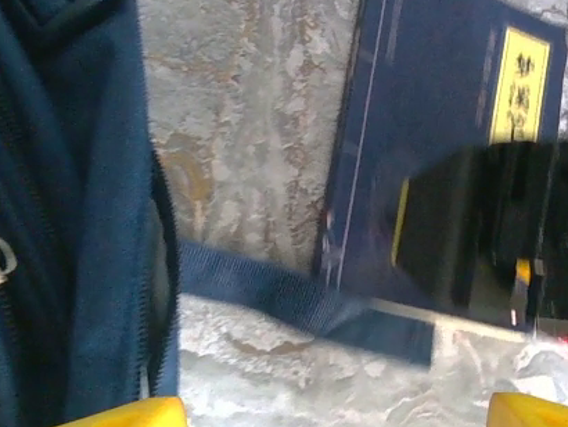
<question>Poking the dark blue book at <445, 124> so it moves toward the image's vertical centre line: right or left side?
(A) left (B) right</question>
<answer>(B)</answer>
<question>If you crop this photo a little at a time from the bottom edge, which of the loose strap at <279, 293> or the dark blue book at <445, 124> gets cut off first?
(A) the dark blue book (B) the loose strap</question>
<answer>(B)</answer>
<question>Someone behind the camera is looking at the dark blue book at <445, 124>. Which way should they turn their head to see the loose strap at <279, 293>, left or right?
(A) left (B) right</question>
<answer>(A)</answer>
